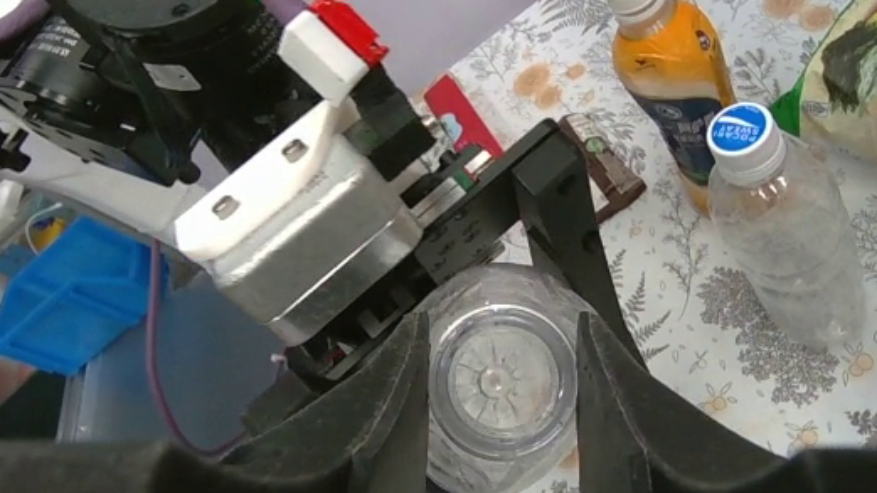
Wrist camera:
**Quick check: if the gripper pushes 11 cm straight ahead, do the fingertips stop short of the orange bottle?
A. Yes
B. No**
A.

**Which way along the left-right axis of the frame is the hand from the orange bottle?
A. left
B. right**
A.

